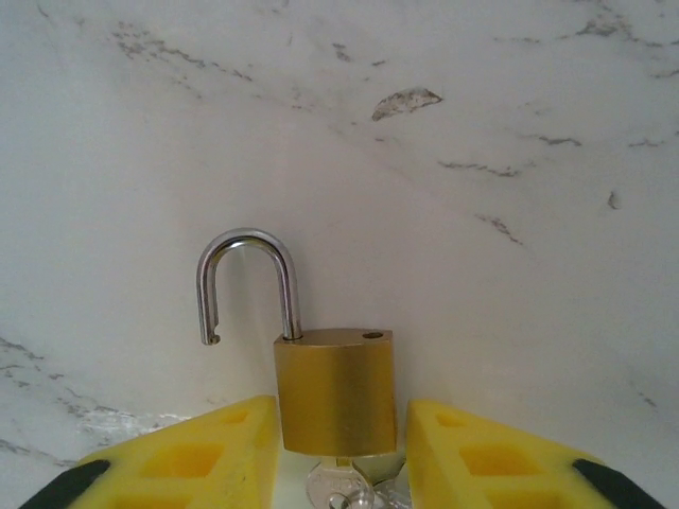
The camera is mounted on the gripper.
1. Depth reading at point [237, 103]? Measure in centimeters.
8.8 centimeters from the camera.
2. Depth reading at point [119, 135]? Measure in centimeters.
9.0 centimeters from the camera.
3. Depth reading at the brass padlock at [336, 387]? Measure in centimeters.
8.5 centimeters from the camera.
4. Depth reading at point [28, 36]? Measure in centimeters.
8.8 centimeters from the camera.
